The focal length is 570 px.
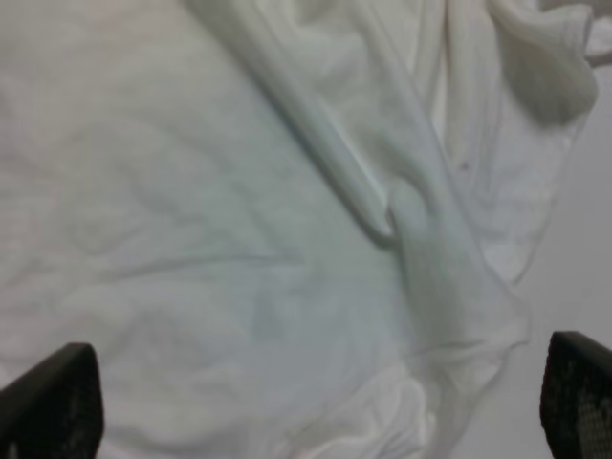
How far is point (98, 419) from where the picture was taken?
115 millimetres

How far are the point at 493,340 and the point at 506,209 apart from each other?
0.064 meters

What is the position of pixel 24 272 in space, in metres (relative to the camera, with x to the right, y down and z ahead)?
(-0.126, 0.017, 0.262)

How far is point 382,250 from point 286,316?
5.5 centimetres

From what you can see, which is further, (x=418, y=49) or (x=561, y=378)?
(x=418, y=49)

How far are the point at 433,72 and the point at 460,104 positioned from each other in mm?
20

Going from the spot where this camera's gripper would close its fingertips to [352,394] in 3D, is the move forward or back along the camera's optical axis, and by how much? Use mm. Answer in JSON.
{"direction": "forward", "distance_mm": 139}

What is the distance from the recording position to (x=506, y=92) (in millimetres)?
276

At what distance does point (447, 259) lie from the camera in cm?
26.0

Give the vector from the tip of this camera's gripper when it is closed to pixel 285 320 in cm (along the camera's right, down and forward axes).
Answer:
(-1.3, 0.9, 14.3)

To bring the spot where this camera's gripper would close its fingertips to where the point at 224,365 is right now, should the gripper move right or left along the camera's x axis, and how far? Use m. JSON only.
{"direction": "left", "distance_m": 0.040}

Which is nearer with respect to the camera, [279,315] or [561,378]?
[561,378]

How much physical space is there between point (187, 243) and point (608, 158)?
0.204m

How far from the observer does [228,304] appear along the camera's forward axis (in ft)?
0.857

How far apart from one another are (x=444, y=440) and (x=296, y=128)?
0.518 feet

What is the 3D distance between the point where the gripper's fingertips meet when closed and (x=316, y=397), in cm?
14.4

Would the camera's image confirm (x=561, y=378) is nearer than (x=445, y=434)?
Yes

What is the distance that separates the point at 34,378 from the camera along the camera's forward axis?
0.326ft

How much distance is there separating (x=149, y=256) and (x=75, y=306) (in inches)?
1.54

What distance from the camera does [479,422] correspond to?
274 millimetres

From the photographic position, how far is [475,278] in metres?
0.260

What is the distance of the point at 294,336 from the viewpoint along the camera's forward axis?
26.1cm

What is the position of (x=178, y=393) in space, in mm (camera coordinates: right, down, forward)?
(-55, 70, 255)

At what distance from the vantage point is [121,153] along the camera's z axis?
0.865ft

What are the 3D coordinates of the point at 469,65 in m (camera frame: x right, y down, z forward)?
(0.077, -0.078, 0.270)
